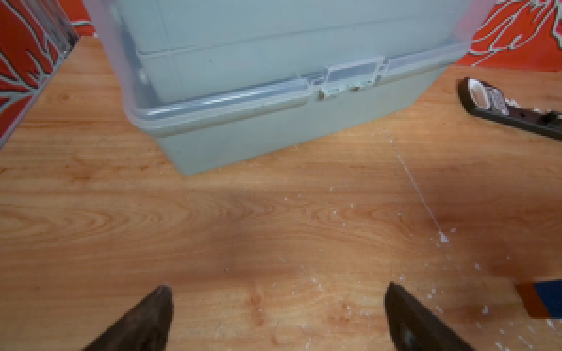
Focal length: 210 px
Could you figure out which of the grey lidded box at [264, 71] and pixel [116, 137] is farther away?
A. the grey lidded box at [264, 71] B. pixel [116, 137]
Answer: B
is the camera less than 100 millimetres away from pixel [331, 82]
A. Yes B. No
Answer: B
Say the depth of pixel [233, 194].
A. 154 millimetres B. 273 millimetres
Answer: B
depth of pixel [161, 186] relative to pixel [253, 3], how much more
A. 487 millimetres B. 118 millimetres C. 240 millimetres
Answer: B
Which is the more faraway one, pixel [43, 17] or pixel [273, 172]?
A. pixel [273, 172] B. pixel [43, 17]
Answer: B
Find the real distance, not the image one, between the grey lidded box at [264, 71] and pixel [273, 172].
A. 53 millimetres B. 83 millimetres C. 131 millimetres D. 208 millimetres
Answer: C
